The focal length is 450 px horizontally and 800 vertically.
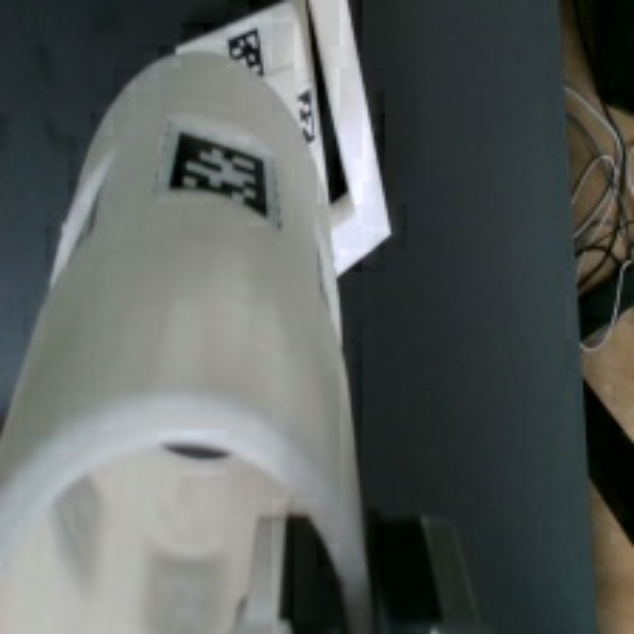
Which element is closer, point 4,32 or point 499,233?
point 4,32

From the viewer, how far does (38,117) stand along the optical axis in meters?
0.295

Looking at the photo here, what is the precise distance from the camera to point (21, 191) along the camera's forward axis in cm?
30.4

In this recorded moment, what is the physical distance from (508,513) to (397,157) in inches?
9.14

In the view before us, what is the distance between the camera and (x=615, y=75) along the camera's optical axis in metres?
1.040

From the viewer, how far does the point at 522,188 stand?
35.5cm

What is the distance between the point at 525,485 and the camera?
1.392ft

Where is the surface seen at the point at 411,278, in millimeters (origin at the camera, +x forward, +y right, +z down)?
(359, 73, -15)

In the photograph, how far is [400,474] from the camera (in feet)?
1.319

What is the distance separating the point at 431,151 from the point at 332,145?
0.077 metres

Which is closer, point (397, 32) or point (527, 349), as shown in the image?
point (397, 32)

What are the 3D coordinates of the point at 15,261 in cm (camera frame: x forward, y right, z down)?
(31.4, -21.4, -2.0)

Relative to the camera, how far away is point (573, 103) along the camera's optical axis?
3.619 ft

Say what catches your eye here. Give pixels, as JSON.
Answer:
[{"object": "shade", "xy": [199, 312]}]

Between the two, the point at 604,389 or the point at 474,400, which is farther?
the point at 604,389

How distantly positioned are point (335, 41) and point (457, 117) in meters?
0.107

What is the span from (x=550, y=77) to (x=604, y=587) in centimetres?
139.0

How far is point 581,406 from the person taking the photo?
41.5cm
